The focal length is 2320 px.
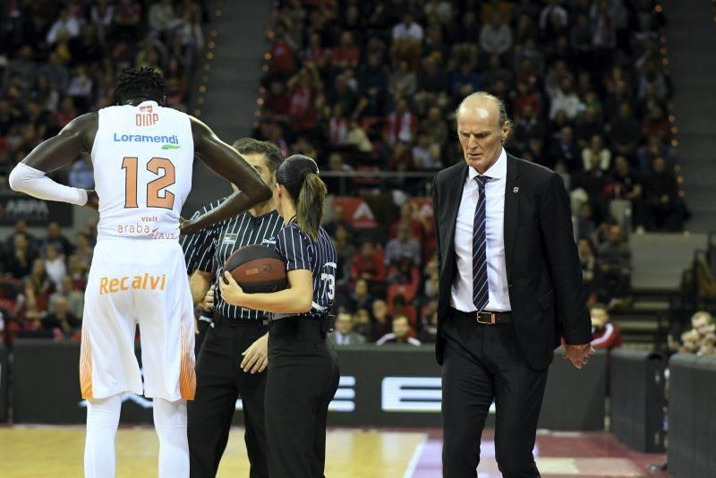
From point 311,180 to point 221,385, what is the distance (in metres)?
1.34

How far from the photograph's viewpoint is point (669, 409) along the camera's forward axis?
1709 centimetres

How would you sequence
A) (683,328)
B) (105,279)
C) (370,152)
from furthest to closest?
(370,152)
(683,328)
(105,279)

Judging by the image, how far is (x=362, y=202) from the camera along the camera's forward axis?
1318 inches

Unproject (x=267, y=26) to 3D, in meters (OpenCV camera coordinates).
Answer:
(-1.70, -3.98, 43.47)

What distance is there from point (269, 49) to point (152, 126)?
31154 millimetres

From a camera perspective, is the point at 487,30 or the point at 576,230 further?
the point at 487,30

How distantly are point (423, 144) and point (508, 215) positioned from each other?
25030 mm

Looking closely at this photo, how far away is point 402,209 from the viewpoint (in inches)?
1297

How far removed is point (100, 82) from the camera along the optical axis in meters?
38.9

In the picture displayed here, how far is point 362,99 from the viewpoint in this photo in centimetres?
3697

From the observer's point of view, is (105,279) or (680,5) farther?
(680,5)

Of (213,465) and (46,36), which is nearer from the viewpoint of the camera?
(213,465)

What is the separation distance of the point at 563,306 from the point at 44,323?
18.8 meters

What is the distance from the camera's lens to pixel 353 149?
36000 millimetres

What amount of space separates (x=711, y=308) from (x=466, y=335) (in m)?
19.9

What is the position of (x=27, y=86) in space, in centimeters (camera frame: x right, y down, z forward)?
(-560, -258, 3934)

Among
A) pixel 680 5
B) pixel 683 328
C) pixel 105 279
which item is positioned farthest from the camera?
pixel 680 5

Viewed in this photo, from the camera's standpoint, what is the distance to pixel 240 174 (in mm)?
10422

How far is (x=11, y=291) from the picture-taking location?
30.7 m

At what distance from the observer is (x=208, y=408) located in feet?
36.4

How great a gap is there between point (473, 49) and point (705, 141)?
4.37 m

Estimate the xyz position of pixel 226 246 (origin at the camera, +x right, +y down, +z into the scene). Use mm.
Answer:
(-647, 38, 11461)
